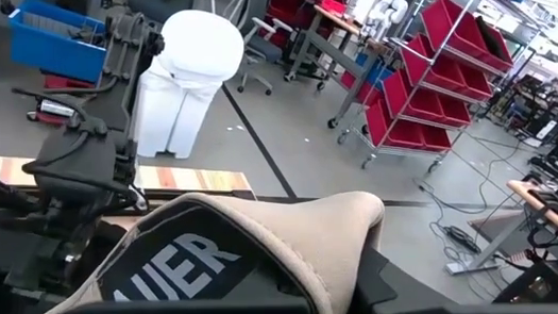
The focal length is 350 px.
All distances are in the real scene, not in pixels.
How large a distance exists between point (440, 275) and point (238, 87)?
8.445ft

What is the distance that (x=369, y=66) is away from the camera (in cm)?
352.2

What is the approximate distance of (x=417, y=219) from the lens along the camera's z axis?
2.906m

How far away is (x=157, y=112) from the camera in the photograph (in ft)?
6.352

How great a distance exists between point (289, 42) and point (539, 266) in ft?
11.590

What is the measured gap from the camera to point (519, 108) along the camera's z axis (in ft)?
17.721

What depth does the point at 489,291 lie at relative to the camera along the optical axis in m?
2.466

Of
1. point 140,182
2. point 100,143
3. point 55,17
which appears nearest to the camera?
point 100,143

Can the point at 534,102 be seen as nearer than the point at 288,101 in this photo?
No

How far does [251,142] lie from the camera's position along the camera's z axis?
2876mm

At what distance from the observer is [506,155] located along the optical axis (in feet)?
17.081

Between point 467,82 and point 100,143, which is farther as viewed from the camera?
point 467,82

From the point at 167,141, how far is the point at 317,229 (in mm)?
2128

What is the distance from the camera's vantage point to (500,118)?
5551 millimetres

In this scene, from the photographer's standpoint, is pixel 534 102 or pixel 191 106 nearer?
pixel 191 106

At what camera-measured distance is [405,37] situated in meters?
3.255

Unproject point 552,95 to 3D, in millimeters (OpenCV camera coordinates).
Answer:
(4079, -920, 5089)

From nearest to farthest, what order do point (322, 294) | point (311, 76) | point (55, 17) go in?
point (322, 294), point (55, 17), point (311, 76)

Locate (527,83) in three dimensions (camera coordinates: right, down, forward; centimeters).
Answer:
(387.6, -114.1, 532.5)

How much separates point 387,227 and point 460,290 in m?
0.649

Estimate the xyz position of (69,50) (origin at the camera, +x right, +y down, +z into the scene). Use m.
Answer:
(-1.110, -0.563, 1.848)

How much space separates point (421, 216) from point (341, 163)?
0.843 meters

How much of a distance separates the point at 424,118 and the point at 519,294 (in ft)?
5.431
